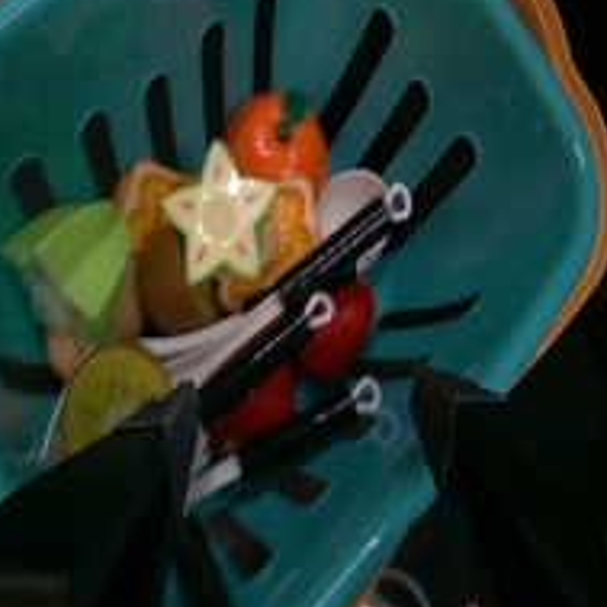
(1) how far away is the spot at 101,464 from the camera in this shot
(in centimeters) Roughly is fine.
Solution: 9 centimeters
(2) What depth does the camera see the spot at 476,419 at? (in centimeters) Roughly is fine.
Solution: 11 centimeters
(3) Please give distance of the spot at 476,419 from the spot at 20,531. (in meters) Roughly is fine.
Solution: 0.09 meters
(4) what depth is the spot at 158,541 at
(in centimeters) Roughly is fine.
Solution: 11 centimeters
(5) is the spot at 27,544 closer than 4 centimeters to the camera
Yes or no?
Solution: No
